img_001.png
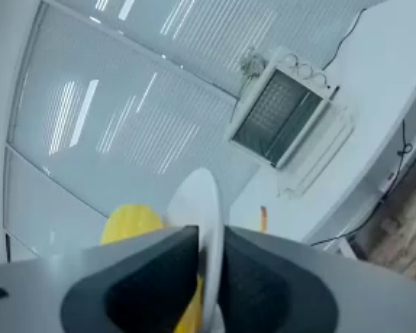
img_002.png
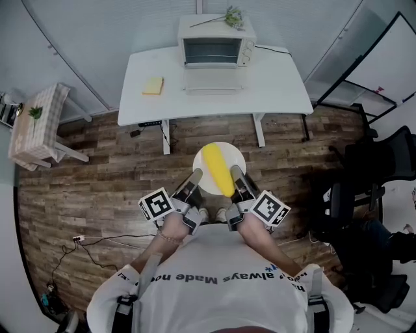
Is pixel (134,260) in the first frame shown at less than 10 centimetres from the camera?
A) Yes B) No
A
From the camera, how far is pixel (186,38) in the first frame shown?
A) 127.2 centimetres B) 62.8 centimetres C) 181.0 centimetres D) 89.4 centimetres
D
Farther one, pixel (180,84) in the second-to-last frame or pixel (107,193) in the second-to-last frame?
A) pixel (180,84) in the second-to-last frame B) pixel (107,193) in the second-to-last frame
B
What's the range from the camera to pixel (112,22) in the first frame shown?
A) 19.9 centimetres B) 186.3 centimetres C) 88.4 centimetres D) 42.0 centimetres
C
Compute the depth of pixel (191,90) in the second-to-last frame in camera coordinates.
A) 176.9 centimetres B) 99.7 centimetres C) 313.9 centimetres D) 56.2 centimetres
B
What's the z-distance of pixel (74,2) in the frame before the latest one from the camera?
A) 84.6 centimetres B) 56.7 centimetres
A
